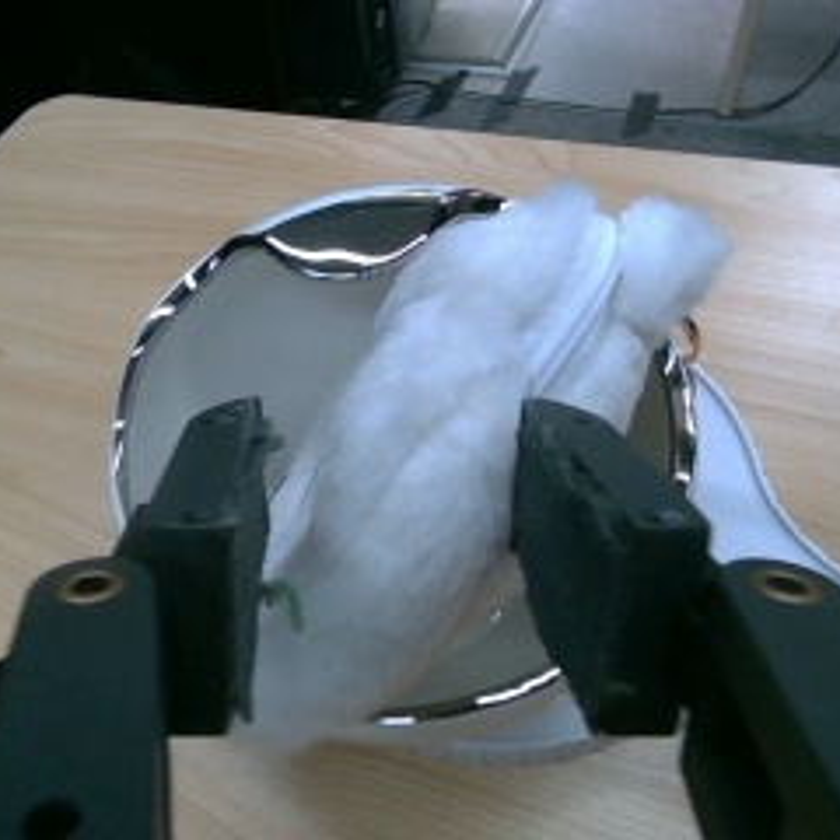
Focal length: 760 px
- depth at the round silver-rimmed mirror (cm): 18.3
